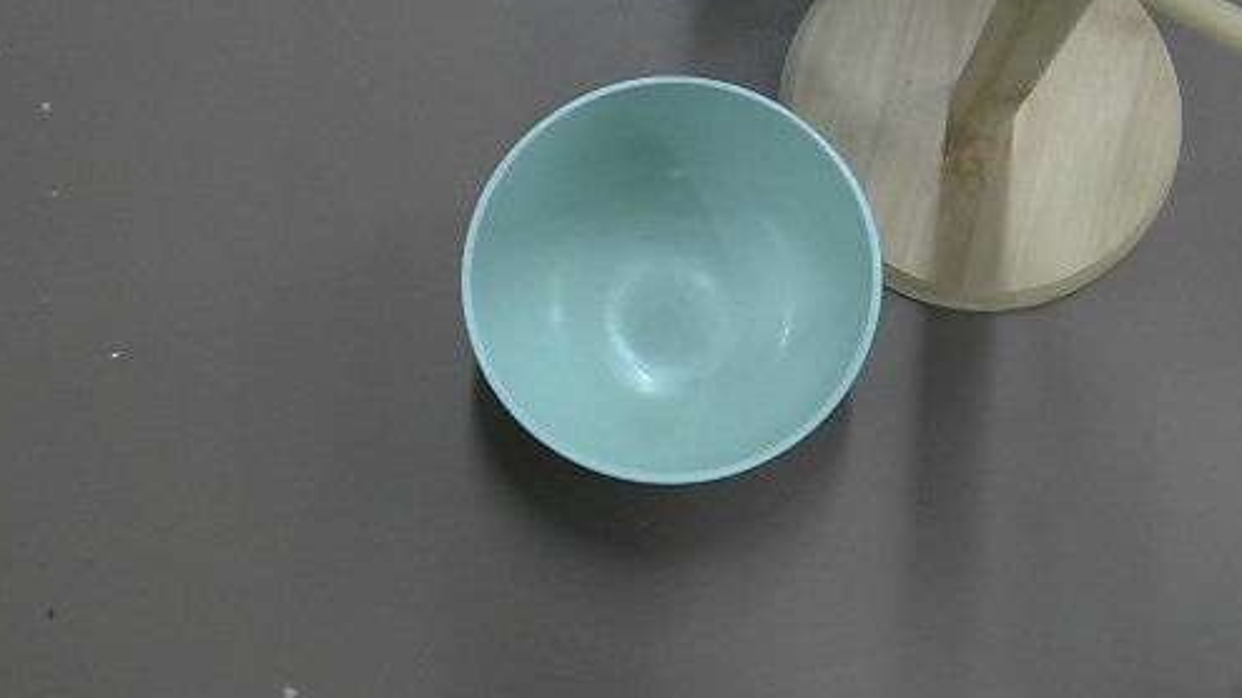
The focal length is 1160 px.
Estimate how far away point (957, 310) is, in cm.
42.9
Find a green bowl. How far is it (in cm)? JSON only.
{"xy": [671, 257], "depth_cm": 42.0}
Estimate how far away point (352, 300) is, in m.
0.428
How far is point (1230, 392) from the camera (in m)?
0.425
